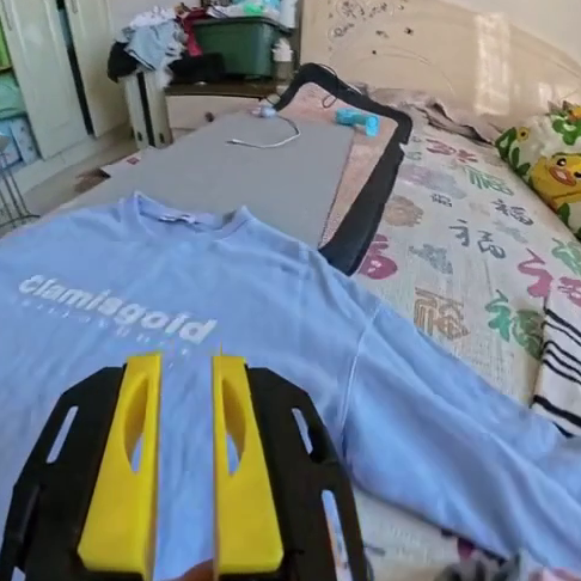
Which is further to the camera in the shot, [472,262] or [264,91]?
[264,91]

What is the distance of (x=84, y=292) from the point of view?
42.0 centimetres

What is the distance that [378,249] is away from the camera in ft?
2.01

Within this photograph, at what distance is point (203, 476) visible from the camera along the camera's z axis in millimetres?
257

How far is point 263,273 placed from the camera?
18.94 inches

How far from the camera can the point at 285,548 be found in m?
0.06

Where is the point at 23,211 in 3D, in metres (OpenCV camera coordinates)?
(-1.700, -0.635, 1.770)

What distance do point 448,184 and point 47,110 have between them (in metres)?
2.73

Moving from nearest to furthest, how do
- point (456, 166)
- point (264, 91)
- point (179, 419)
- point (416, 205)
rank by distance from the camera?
point (179, 419), point (416, 205), point (456, 166), point (264, 91)

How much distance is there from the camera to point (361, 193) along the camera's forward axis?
2.628 ft

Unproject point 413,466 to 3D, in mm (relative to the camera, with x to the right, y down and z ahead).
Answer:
(126, 156, 290)

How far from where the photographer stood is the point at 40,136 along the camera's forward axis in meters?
2.06

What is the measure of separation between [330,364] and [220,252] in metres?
0.24

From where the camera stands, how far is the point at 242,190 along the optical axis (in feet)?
2.43

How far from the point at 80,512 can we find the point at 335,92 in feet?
5.96

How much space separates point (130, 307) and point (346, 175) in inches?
26.74

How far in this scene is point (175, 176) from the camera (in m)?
0.79

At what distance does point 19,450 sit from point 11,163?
2.80 metres

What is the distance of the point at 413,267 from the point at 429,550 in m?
0.43

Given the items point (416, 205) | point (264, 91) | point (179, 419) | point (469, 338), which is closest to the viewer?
point (179, 419)

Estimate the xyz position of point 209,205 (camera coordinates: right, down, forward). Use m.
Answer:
(-0.155, -0.177, 0.673)

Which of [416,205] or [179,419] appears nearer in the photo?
[179,419]
